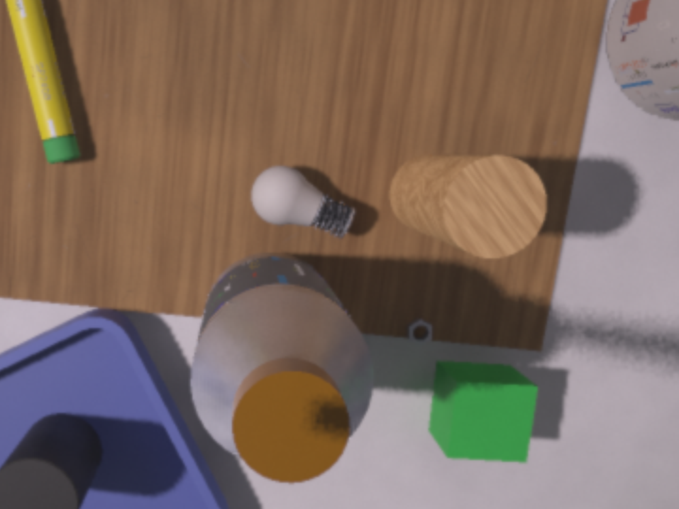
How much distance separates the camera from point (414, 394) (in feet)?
1.124

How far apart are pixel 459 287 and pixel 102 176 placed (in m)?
0.155

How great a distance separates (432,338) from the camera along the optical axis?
1.110ft

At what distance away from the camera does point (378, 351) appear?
0.338 m

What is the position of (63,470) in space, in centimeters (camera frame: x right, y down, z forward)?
(-10.0, 7.9, 27.1)

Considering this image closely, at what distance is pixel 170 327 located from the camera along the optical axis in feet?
1.067

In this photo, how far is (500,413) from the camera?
1.031 feet

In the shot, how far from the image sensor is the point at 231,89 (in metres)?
0.315

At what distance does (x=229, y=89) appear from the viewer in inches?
12.39

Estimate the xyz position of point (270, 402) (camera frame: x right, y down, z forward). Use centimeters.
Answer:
(-1.7, 3.7, 19.4)

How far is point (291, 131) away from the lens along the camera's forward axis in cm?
32.0
